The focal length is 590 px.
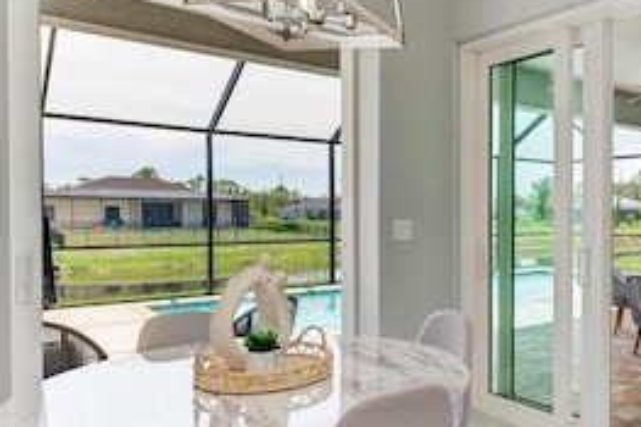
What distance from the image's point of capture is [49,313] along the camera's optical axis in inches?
274

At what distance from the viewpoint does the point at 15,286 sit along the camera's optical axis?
9.10 ft

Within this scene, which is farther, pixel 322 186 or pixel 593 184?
pixel 322 186

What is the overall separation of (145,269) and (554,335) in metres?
5.18

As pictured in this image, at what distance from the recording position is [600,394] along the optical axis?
273 centimetres

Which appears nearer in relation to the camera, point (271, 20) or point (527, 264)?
point (271, 20)

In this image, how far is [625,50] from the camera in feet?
15.8

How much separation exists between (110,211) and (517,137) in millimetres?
4901

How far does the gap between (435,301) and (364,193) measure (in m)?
0.78

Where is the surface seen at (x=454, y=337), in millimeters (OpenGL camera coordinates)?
(542, -488, -2244)

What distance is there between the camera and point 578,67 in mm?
2923

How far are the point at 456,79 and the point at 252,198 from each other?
4247 mm

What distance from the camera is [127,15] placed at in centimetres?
460

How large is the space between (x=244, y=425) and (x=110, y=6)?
3.76m

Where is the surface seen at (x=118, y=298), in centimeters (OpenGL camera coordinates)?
(-194, -91, -726)

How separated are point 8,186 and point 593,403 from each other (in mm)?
2729

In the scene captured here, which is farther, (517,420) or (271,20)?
(517,420)

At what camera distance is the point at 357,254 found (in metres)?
3.48

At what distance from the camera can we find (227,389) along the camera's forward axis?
170 centimetres

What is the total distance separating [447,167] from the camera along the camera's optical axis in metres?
3.60

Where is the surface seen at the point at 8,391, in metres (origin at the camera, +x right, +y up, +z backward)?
(-1.08, -0.67, -2.71)

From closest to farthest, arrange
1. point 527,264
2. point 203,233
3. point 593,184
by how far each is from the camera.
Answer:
point 593,184 → point 527,264 → point 203,233

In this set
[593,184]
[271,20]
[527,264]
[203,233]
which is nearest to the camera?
[271,20]
